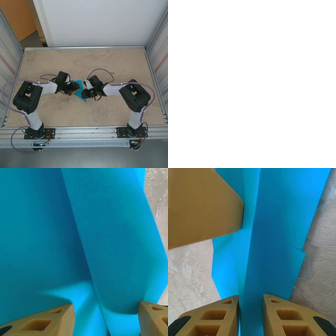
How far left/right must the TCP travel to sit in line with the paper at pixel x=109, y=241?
Right 0.002 metres.
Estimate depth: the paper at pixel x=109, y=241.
Around 0.078 metres.
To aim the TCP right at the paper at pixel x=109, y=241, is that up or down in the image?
Up.
